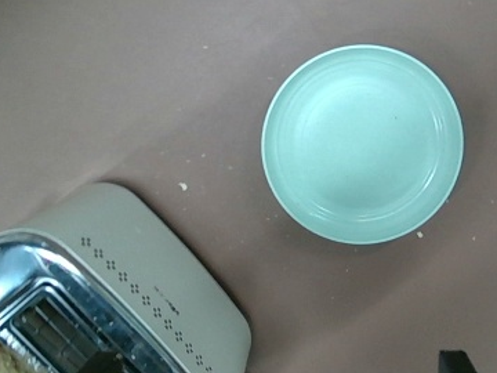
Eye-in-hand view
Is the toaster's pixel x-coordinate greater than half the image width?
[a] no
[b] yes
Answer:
[a]
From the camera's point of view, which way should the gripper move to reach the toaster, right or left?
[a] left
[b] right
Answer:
[a]
